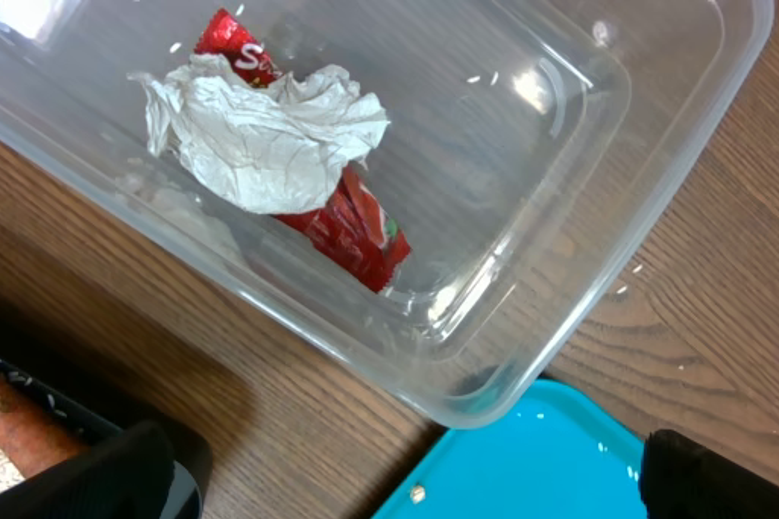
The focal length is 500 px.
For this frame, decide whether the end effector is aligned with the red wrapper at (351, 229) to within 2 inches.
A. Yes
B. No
A
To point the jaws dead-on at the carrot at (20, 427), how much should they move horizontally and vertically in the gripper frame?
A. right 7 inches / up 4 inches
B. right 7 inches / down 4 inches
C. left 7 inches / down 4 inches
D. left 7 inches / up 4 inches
C
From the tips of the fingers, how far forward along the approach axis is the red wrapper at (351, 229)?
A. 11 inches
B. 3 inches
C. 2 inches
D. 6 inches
D
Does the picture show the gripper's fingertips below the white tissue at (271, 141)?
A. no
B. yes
B
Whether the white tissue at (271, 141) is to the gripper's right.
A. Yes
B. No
B
